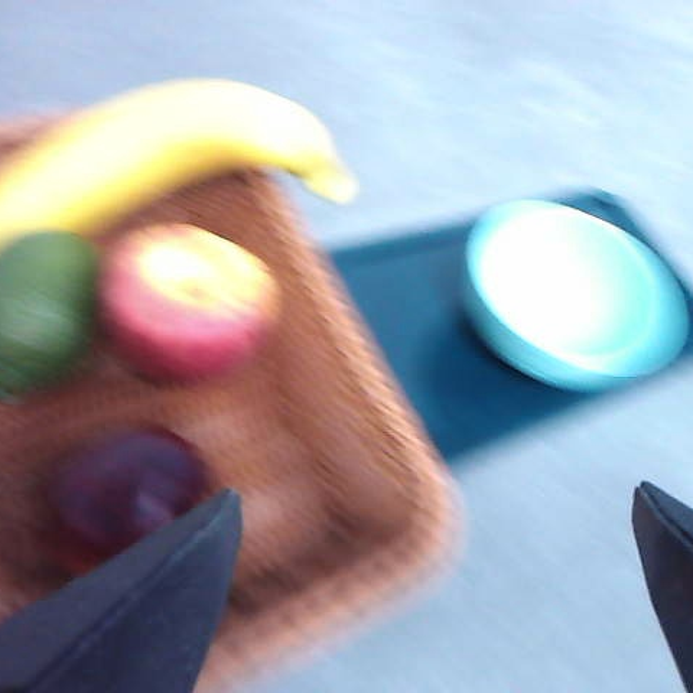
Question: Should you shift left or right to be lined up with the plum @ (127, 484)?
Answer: Left

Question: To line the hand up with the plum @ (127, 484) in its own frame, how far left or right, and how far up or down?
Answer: 11.5 cm to the left; 6.1 cm down

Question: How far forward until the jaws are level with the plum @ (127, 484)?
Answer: 10.4 cm

